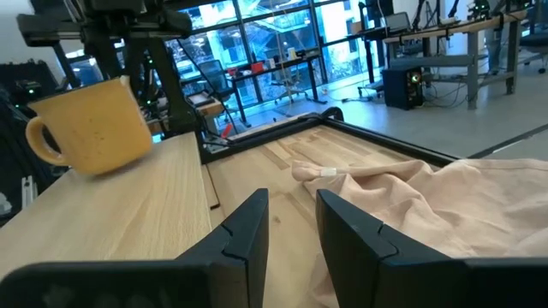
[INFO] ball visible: false
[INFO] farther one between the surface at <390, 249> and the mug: the mug
